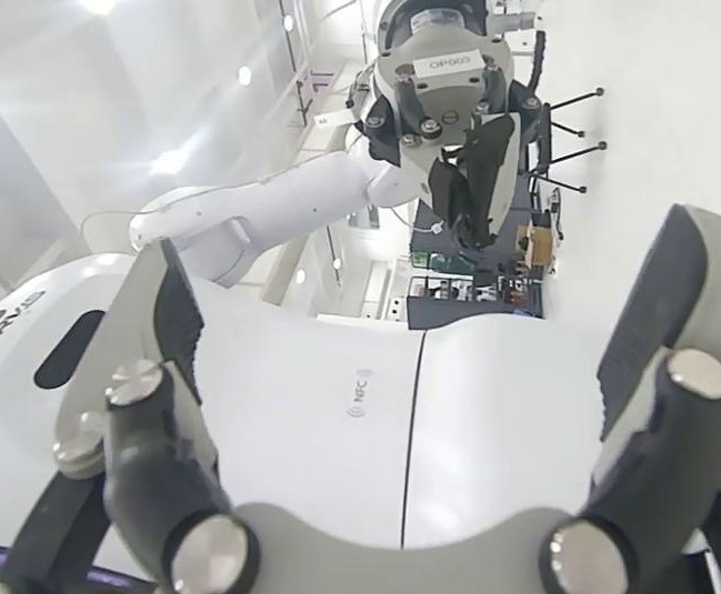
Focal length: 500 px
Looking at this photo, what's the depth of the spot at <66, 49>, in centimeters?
Around 455.2 cm.
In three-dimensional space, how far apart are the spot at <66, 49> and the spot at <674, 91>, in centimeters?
510.2 cm or so.
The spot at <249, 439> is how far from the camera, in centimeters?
Close to 38.2 cm.
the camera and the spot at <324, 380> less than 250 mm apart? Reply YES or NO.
NO
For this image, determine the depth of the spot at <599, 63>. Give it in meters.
Looks like 3.121 m.
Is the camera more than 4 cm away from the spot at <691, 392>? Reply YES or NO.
YES
